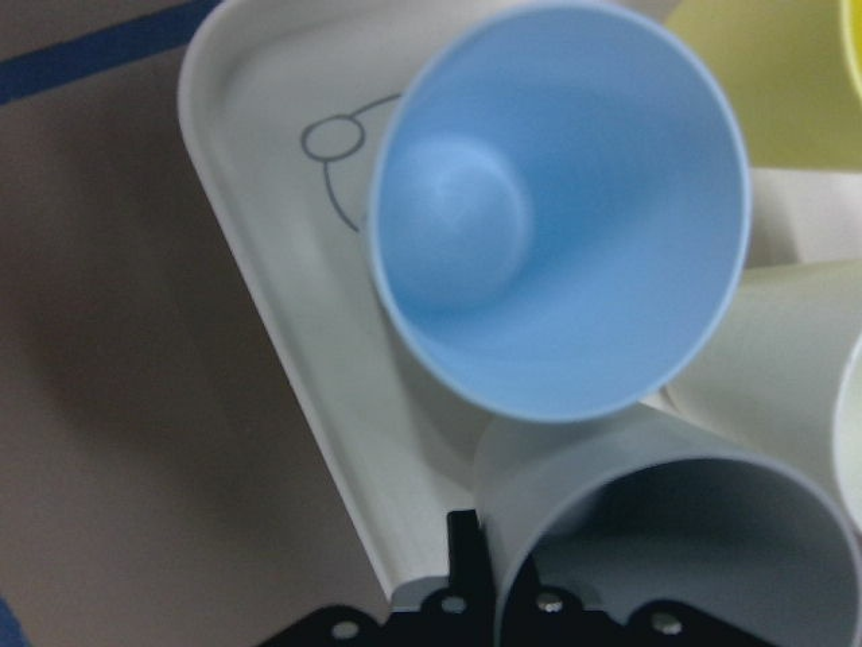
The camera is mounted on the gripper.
Query: Alignment to the cup at 785,57, two components please: lateral and vertical. Give it in cm.
Result: 6.5 to the right; 11.9 up
Query: Work out how far the cup at 785,57 is from the camera's viewpoint. Give it in cm. Leave out the unit.
Result: 13.8
